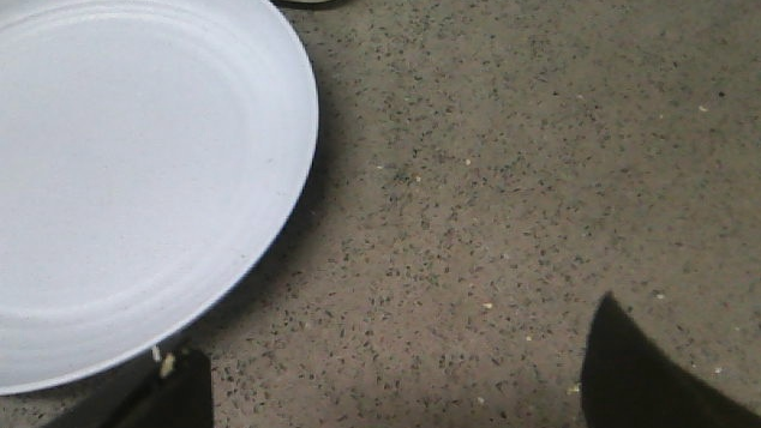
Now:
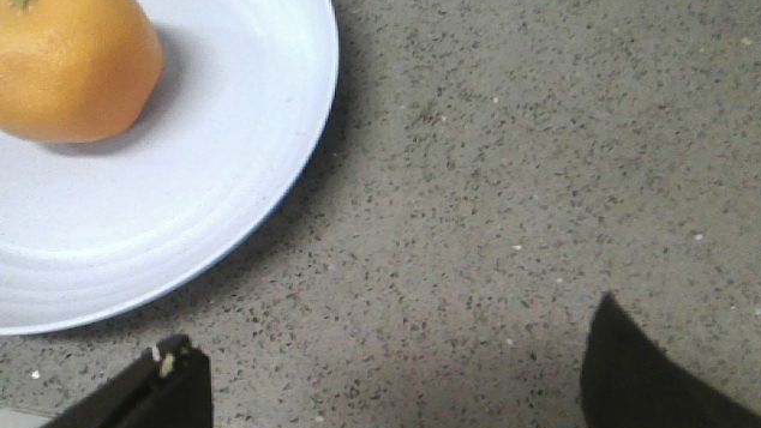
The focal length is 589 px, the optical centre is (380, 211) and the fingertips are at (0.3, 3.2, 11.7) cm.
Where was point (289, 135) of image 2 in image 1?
[270, 195]
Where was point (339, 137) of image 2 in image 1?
[318, 196]
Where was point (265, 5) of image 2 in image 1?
[250, 69]
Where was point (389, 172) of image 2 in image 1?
[366, 230]
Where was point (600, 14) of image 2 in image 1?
[566, 82]
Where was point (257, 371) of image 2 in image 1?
out of view
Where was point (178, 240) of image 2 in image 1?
[156, 298]
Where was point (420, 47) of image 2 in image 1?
[397, 110]
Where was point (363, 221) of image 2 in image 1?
[339, 279]
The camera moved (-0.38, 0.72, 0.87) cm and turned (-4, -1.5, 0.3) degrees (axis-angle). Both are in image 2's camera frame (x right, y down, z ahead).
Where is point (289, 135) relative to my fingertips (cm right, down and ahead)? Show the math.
Match in image 1: (270, 195)
Lens distortion: small
Without the rotation = (270, 195) rotated by (4, 1.5, -0.3) degrees = (285, 154)
Shift in y = 154 - 135 = 19 px
Pixels from centre = 154 - 211 = -57 px
Depth = (focal length * move down - pixels from centre * move ahead) / shift = (589 * 0.72 - (-57) * 0.87) / 19 = (424.08 - (-49.59)) / 19 = 473.67 / 19 = 24.9 cm
Right of the camera = (x - centre x) * depth / focal length = (289 - 380) * 24.9 / 589 = -3.8 cm
Down from the camera = (y - centre y) * depth / focal length = (135 - 211) * 24.9 / 589 = -3.2 cm
From the fingertips = (right, down, depth) - fingertips = (-3.8, -3.2, 24.9) - (0.3, 3.2, 11.7) = (-4.1, -6.4, 13.2) cm
Would the fingertips close on that exact spot? no
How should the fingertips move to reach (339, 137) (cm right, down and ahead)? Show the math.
Match in image 1: (318, 196)
Lens distortion: small
Without the rotation = (318, 196) rotated by (4, 1.5, -0.3) degrees = (333, 155)
Shift in y = 155 - 137 = 18 px
Pixels from centre = 155 - 211 = -56 px
Depth = (focal length * move down - pixels from centre * move ahead) / shift = (589 * 0.72 - (-56) * 0.87) / 18 = (424.08 - (-48.72)) / 18 = 472.8 / 18 = 26.3 cm
Right of the camera = (x - centre x) * depth / focal length = (339 - 380) * 26.3 / 589 = -1.8 cm
Down from the camera = (y - centre y) * depth / focal length = (137 - 211) * 26.3 / 589 = -3.3 cm
From the fingertips = (right, down, depth) - fingertips = (-1.8, -3.3, 26.3) - (0.3, 3.2, 11.7) = (-2.1, -6.5, 14.6) cm
Would the fingertips close on that exact spot? no
